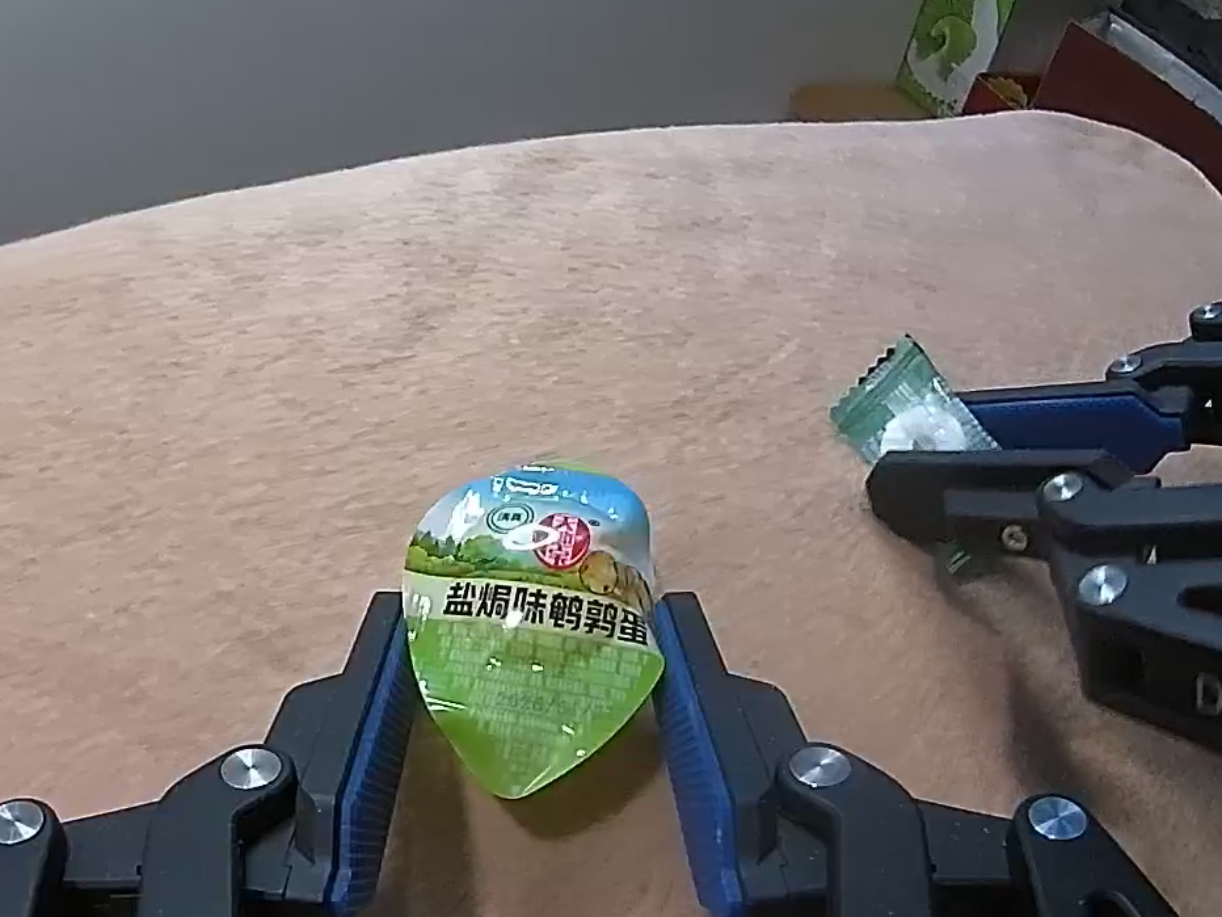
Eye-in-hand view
Input: in the frame, does the egg pouch near [536, 639] sit left or right of the peach cloth near [156, 455]?
Output: right
Input: To reach the egg pouch near [536, 639] in this image, which way should the peach cloth near [156, 455] go vertically?
Output: down
Input: The peach cloth near [156, 455] is the target. Does the egg pouch near [536, 639] need to go farther from the camera or closer to it to reach it? Answer with one word.
Output: farther
Input: Is the width of the egg pouch near [536, 639] over 6 centimetres?
Output: No
